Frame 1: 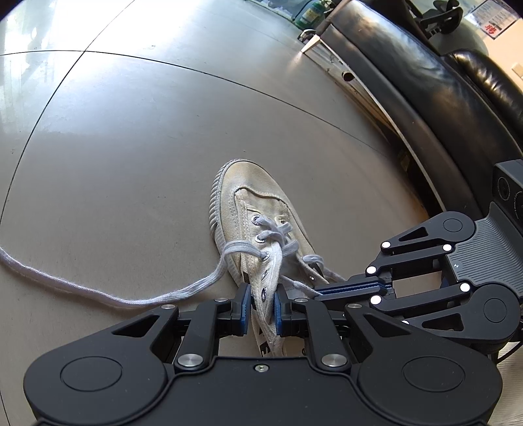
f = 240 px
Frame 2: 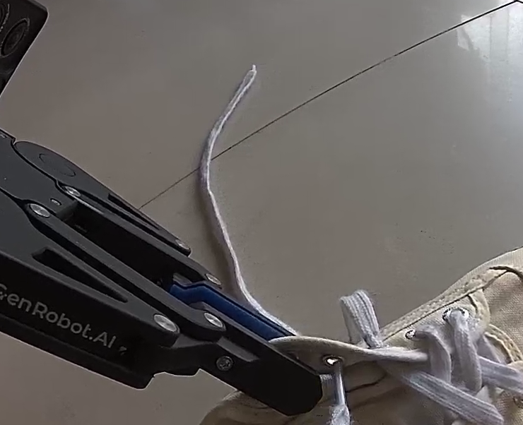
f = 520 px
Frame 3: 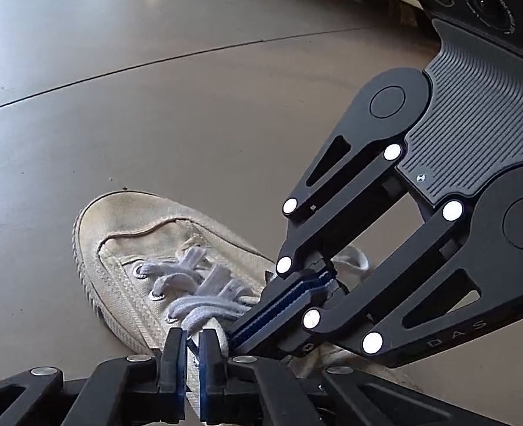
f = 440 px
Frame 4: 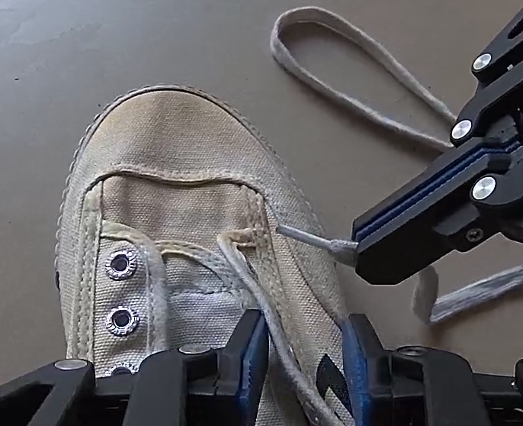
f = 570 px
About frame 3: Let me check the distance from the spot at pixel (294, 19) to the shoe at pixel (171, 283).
roughly 0.623 meters
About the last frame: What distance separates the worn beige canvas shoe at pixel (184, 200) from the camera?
roughly 0.170 meters
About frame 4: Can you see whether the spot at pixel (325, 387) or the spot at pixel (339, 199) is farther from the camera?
the spot at pixel (339, 199)
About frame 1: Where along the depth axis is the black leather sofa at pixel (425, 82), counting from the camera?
roughly 0.488 meters
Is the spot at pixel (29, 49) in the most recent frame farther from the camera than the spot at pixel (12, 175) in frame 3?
nope
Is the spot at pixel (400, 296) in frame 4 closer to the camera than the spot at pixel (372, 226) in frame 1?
yep
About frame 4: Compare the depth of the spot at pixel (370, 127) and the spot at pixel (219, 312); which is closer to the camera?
the spot at pixel (219, 312)
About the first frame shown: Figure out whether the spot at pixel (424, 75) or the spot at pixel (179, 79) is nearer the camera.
the spot at pixel (179, 79)
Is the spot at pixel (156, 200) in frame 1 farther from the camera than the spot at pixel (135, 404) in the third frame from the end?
nope
